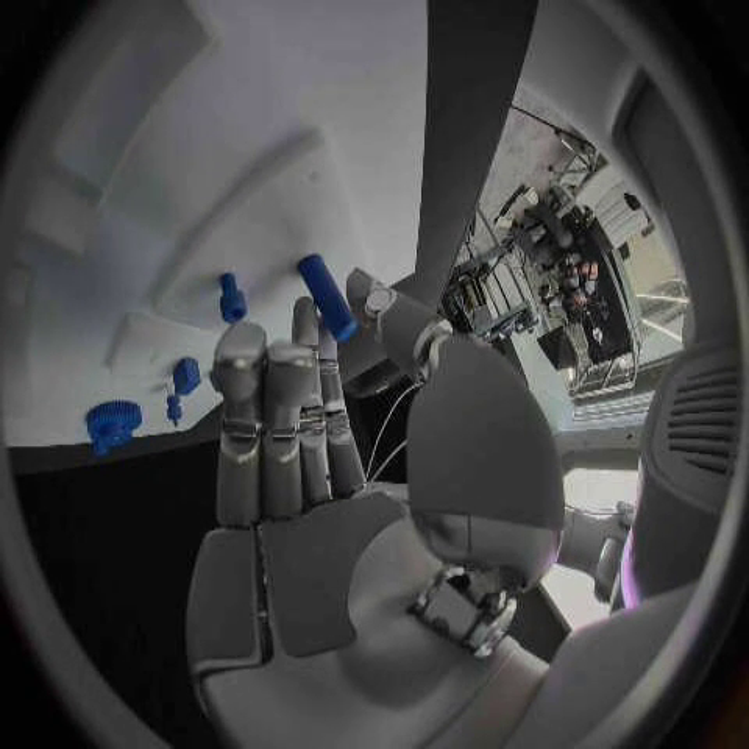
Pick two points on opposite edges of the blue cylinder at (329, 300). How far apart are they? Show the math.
Physical size: about 4.8 cm
Opposite edges: (307, 256), (347, 337)
Apparent size = sqrt((347 - 307)^2 + (337 - 256)^2) = 90 px
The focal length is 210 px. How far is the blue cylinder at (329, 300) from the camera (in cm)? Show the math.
Depth = focal length * physical size / apparent size = 210 * 4.8 / 90 = 11.2 cm
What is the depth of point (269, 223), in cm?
8.5
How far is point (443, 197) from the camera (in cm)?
13.2
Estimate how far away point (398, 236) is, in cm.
15.1
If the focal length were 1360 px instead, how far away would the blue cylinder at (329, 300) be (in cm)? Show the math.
Depth = focal length * physical size / apparent size = 1360 * 4.8 / 90 = 72.5 cm
